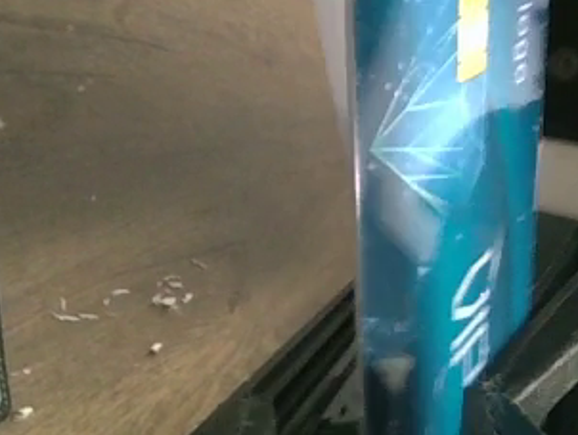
### So which is further, the spot at (205, 382) or the spot at (22, 418)?
Of the two, the spot at (205, 382) and the spot at (22, 418), the farther is the spot at (205, 382).

### So which is further, the spot at (381, 142) or the spot at (519, 102)?
Of the two, the spot at (381, 142) and the spot at (519, 102), the farther is the spot at (519, 102).

### So which is further, the spot at (100, 54) or the spot at (393, 123)?
Of the two, the spot at (100, 54) and the spot at (393, 123), the farther is the spot at (100, 54).

### camera to the spot at (511, 345) distance pls
From the lens, the spot at (511, 345) is about 0.126 meters away.

### Report the point-to-point distance between the spot at (511, 345) and the spot at (205, 382).
Taking depth into account, the spot at (511, 345) and the spot at (205, 382) are 0.293 meters apart.

